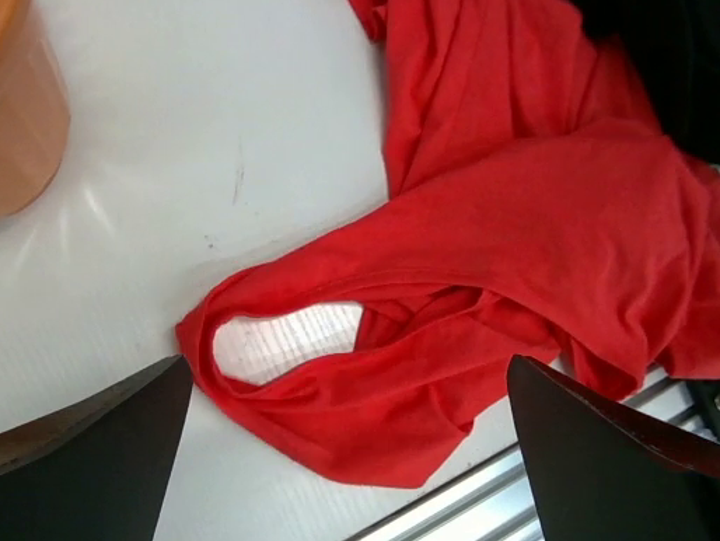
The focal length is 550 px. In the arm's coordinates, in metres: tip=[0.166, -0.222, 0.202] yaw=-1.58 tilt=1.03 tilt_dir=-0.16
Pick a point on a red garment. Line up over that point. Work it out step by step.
Red garment: pixel (548, 227)
Going straight down, the gripper lands at: (276, 372)
Error right in the image ≈ 0.169 m
Error up in the image ≈ 0.093 m
Image right, in the arm's axes = (cos(yaw), sin(yaw)) = (cos(-1.58), sin(-1.58)) = (-0.009, -1.000)
Image up, in the arm's axes = (-sin(yaw), cos(yaw)) = (1.000, -0.009)
Move = error right · image right + error up · image up = 0.169 · (-0.009, -1.000) + 0.093 · (1.000, -0.009) = (0.091, -0.170) m
New position = tip + move = (0.166, -0.222) + (0.091, -0.170) = (0.257, -0.392) m
Length of the move = √(0.091² + (-0.170)²) = 0.193 m
Lined up already (within 0.02 m)? 0.193 ≥ 0.02, so no
